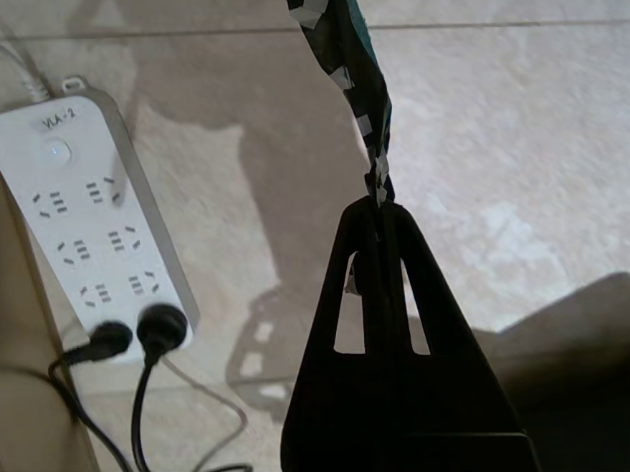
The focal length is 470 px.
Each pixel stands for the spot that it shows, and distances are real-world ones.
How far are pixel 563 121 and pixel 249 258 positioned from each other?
28.8 centimetres

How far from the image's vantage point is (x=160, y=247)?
36.5 centimetres

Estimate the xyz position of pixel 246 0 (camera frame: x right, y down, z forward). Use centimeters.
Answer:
(-4.7, -16.1, 31.7)

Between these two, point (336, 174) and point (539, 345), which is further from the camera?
point (539, 345)

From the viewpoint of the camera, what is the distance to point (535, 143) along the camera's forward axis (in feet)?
1.25

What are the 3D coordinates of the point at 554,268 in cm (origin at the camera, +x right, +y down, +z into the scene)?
(22.9, 3.1, 43.4)

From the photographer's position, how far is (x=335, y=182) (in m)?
0.38

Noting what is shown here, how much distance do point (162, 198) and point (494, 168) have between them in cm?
27.4

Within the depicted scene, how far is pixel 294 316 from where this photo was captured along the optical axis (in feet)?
1.42

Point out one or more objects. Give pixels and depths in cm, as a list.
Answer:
- white power strip (84, 222): 33.8 cm

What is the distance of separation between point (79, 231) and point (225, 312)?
0.462 ft

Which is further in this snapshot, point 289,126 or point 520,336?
point 520,336

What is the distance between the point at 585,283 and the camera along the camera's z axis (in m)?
0.44

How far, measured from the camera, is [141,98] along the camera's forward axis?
13.24 inches

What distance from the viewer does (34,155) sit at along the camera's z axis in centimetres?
31.6

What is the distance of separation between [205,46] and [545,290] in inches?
14.66

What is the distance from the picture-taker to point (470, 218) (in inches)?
15.92
